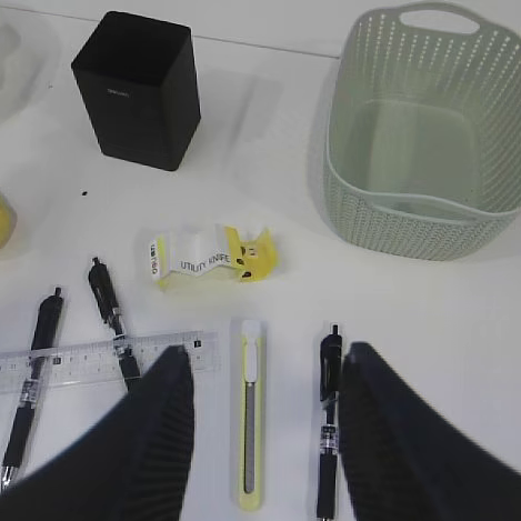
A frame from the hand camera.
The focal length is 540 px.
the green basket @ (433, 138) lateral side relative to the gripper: right
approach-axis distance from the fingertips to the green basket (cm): 41.1
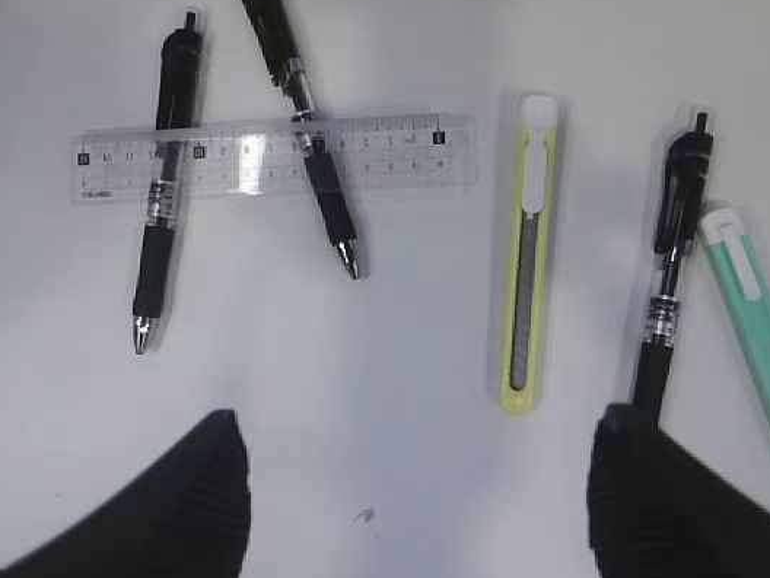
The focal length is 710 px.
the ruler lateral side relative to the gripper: left
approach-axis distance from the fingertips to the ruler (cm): 19.3
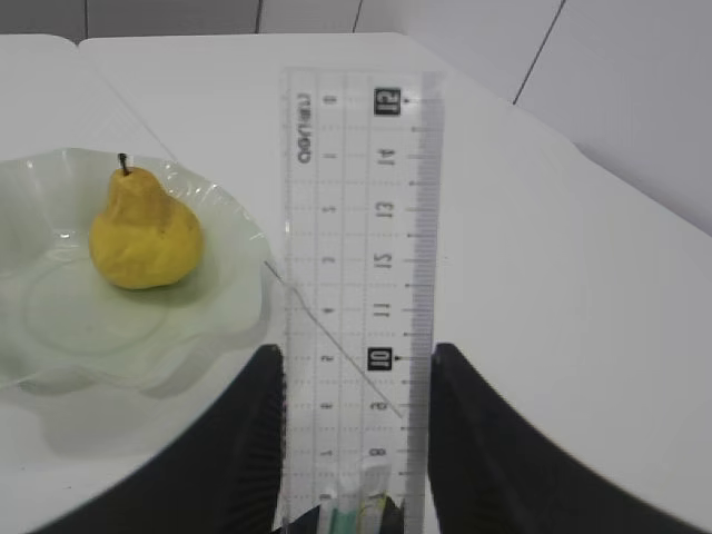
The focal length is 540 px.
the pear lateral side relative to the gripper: left
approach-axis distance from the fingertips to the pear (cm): 24.0
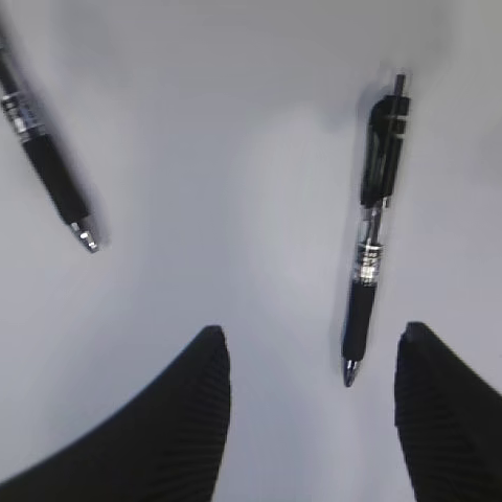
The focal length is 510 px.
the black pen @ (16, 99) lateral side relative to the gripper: left
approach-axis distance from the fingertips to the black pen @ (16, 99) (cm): 11.9
